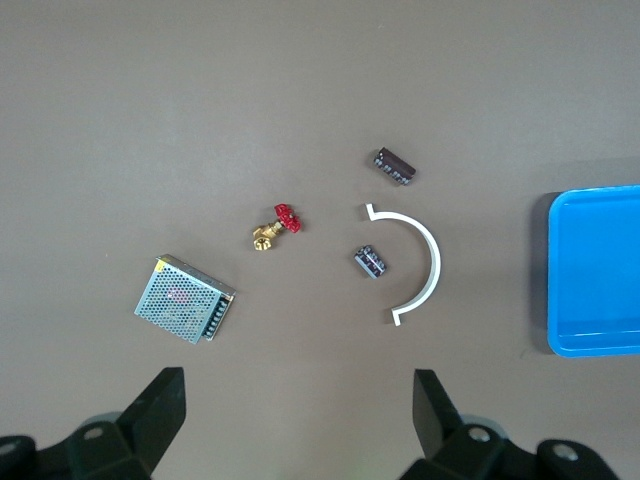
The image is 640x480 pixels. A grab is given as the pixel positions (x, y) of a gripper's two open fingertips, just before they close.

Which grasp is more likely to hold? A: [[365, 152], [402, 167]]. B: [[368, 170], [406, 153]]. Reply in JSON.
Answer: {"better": "B", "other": "finger_hits_object"}

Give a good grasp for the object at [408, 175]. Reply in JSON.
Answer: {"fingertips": [[383, 179], [402, 153]]}

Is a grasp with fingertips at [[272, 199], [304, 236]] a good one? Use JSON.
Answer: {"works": true}

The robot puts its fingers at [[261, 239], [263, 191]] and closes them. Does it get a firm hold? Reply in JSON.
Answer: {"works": false, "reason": "misses"}

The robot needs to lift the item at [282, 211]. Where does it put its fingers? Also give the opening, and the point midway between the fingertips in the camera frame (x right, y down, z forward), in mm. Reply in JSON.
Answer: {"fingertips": [[278, 225], [299, 209]], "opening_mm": 40, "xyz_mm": [-53, -41, 600]}

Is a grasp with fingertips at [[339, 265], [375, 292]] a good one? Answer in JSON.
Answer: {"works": false, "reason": "misses"}

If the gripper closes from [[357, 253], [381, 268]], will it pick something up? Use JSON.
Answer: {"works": false, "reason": "too_narrow"}

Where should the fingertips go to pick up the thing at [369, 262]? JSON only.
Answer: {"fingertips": [[358, 270], [381, 251]]}

